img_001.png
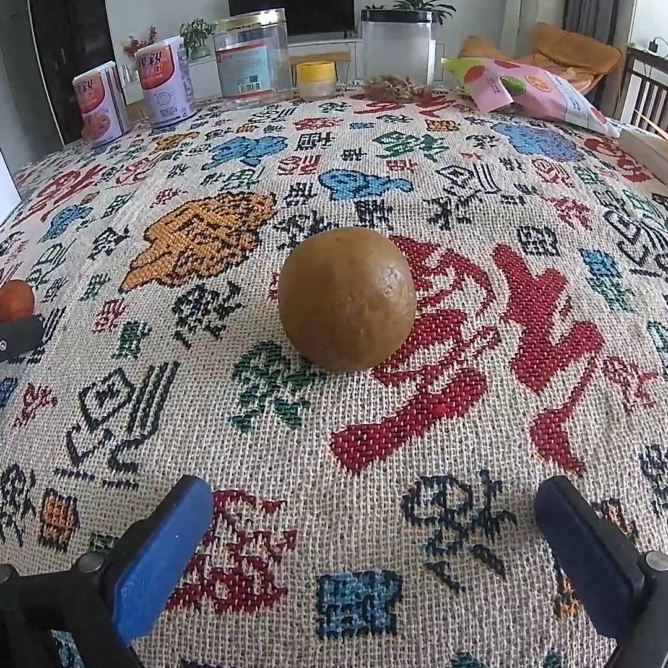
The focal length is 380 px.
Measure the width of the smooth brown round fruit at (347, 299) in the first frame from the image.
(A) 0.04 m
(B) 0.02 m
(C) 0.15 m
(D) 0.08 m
A
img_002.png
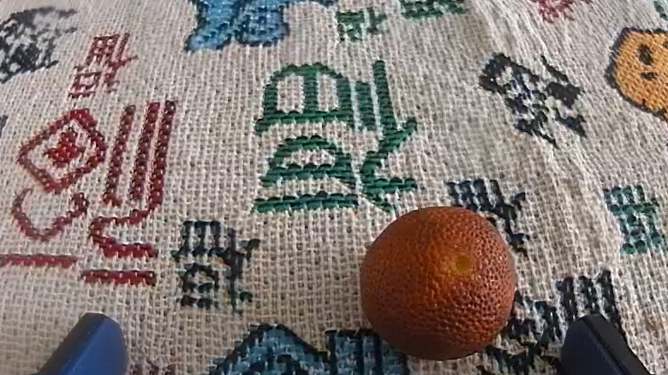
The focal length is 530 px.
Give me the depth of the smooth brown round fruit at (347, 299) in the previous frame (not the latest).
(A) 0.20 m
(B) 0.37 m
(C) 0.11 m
C
